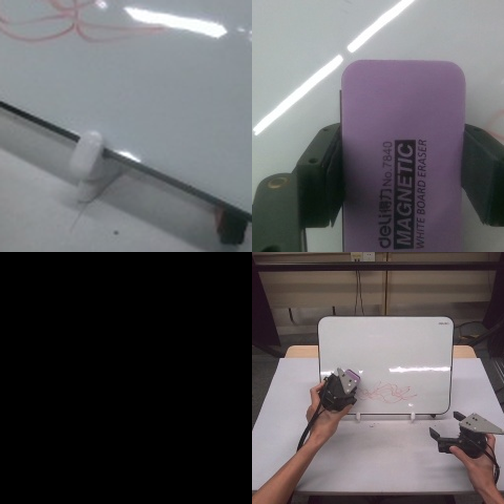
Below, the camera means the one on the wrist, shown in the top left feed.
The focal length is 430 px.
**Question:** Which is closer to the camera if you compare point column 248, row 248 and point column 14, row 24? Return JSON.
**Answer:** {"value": "point column 248, row 248"}

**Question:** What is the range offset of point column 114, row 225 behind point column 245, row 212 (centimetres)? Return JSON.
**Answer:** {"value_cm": 2.7}

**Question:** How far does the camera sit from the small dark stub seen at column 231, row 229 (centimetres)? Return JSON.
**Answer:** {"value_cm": 18.3}

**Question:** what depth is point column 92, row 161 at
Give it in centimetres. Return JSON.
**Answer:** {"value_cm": 19.2}

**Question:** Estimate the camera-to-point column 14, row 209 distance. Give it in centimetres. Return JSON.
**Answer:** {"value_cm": 20.2}

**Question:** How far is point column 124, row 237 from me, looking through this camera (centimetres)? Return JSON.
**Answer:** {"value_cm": 19.0}

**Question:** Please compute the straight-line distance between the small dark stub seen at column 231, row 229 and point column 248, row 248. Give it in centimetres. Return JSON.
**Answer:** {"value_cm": 1.3}

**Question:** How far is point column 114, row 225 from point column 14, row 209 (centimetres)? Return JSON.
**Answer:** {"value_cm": 4.9}

